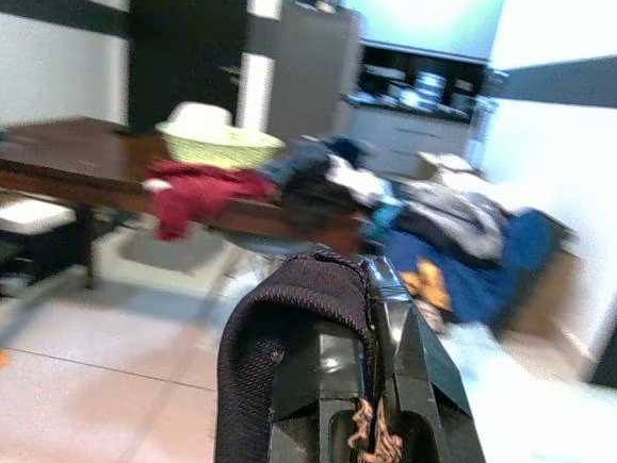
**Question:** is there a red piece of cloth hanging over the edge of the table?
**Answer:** yes, there is

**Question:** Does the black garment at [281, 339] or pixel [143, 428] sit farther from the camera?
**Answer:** pixel [143, 428]

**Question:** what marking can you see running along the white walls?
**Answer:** there's a wide dark horizontal stripe across the white walls.

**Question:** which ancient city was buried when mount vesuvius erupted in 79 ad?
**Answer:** pompeii was buried by the eruption, along with nearby towns like herculaneum.

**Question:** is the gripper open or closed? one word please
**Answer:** closed

